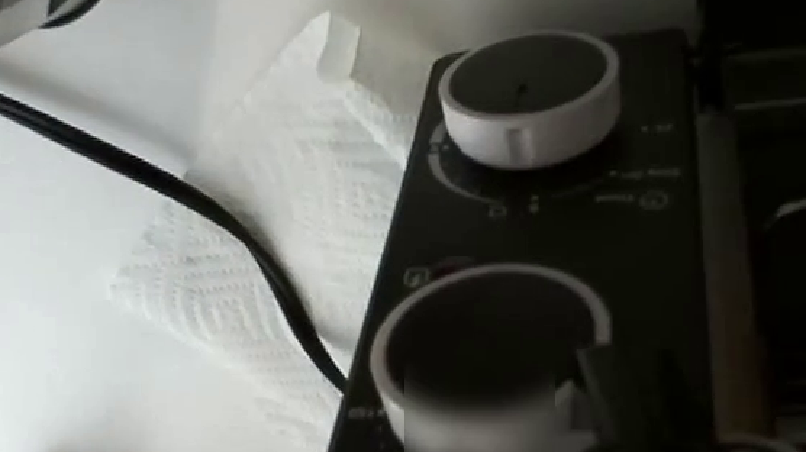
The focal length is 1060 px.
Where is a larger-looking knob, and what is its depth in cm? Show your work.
Position in the image: (534, 86)
Edges: (443, 119), (620, 84)
Size in the image = sqrt((620 - 443)^2 + (119 - 84)^2) = 180 px
Actual size ≈ 4.0 cm
Depth = focal length * actual size / size in the image = 1060 * 4.0 / 180 = 23.6 cm
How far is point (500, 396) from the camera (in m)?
0.176
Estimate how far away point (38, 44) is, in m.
0.342
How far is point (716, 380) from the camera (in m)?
0.195
